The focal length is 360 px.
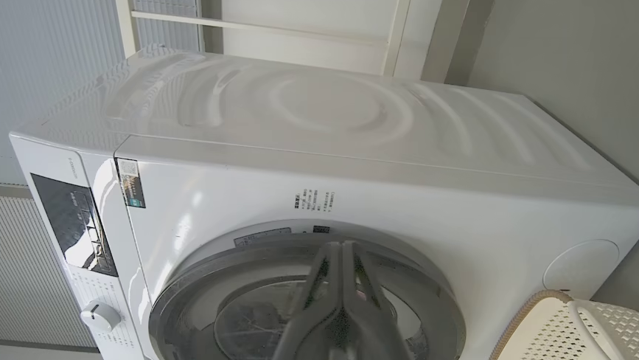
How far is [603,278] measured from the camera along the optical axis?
0.517 m

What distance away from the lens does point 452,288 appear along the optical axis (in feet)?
1.715

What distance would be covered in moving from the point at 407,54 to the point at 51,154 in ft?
4.039

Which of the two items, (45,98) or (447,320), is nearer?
(447,320)

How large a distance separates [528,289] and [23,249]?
6.454ft

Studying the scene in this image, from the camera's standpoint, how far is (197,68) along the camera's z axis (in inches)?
27.75

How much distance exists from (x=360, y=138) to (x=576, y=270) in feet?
1.229

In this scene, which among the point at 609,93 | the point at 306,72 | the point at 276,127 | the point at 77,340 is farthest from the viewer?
the point at 77,340

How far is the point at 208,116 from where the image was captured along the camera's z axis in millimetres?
531

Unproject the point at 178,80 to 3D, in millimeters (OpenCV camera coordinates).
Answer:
(-238, -166, 639)

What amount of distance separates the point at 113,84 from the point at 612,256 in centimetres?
79.6

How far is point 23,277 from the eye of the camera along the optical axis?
1.679m

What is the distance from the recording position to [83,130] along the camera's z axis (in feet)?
1.494

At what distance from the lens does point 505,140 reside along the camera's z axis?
58.4 centimetres

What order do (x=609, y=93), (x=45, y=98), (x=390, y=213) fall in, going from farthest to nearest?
(x=45, y=98)
(x=609, y=93)
(x=390, y=213)

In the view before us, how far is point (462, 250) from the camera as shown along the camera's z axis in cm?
48.4

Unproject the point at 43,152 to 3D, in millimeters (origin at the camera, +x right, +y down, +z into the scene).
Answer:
(-312, -31, 418)

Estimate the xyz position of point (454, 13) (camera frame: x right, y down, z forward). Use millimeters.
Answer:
(417, -513, 1171)

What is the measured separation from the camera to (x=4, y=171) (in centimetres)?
142.7

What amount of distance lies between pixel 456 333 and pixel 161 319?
0.422m

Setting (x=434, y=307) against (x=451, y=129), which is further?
(x=451, y=129)

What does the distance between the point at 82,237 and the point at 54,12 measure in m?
1.032

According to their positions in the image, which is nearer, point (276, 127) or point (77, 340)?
point (276, 127)
